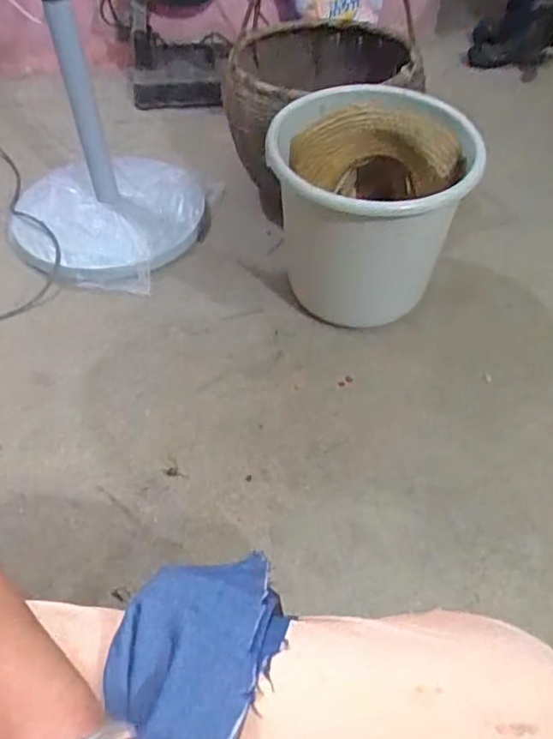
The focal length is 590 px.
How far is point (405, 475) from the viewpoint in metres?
0.91

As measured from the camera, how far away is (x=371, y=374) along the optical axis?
1.05m

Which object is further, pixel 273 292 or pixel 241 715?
pixel 273 292

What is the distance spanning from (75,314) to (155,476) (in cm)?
40.5

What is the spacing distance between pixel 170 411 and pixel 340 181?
1.776 ft

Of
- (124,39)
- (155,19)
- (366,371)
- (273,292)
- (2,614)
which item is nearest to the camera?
(2,614)

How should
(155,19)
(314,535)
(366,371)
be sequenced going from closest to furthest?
(314,535)
(366,371)
(155,19)

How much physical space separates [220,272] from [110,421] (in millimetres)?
407

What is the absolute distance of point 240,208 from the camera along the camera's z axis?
1.40m

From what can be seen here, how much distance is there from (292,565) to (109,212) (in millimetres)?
851

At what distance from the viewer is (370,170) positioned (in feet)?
3.58

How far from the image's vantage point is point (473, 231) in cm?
136.9

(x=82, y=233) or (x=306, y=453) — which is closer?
(x=306, y=453)

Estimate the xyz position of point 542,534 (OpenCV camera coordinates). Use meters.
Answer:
(0.382, 0.237, 0.846)

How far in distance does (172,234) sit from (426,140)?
549mm

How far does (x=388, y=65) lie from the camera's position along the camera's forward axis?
127.1cm

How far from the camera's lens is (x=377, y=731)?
319 mm

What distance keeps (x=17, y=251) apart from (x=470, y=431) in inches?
37.65

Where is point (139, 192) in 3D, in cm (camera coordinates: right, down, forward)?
(-30.2, -38.9, 129.6)

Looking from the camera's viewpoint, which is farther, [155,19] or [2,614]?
[155,19]

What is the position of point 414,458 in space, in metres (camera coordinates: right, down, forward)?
(0.217, 0.139, 0.927)

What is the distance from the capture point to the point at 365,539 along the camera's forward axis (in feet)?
2.82

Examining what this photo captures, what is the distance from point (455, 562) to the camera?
82.6cm
